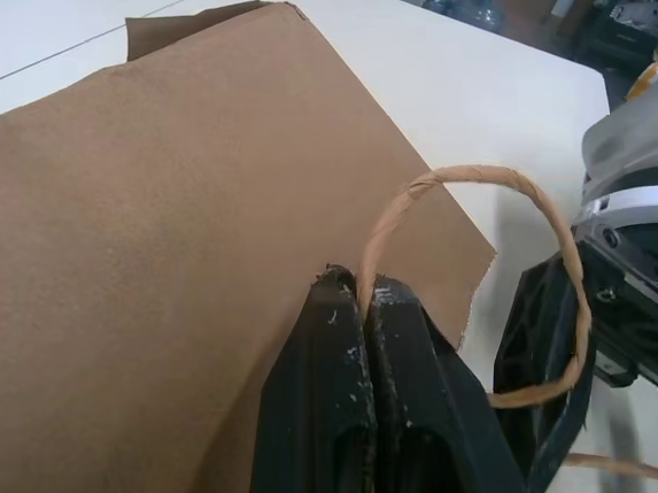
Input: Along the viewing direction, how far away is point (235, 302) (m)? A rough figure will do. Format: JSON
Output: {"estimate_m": 0.10}
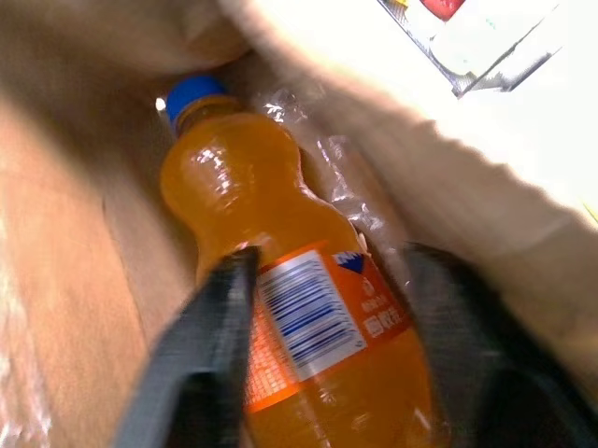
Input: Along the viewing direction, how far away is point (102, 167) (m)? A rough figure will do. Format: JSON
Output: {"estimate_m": 0.15}
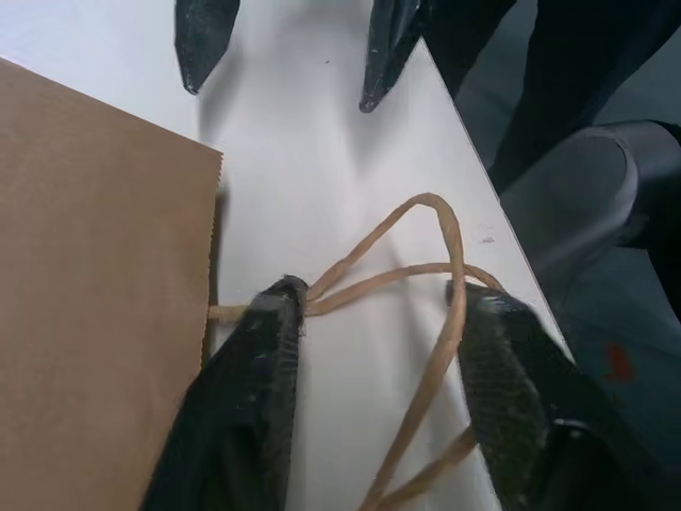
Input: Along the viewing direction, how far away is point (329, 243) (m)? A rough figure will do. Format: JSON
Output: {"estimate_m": 0.15}
